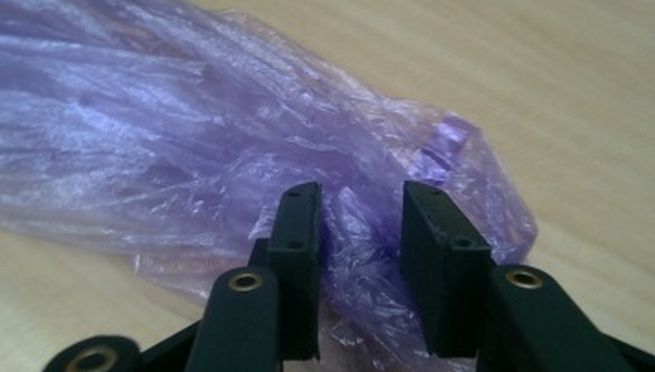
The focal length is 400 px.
> Please compute the straight-line distance between the bag at column 168, row 129 and the spot at column 442, row 297.
1: 3 cm
2: 5 cm
3: 2 cm
4: 9 cm
4
> Say the depth of the bag at column 168, row 129.
1: 12 cm
2: 53 cm
3: 25 cm
4: 5 cm
1
> distance camera the spot at column 479, row 63
1: 7 cm
2: 5 cm
3: 17 cm
4: 11 cm
3
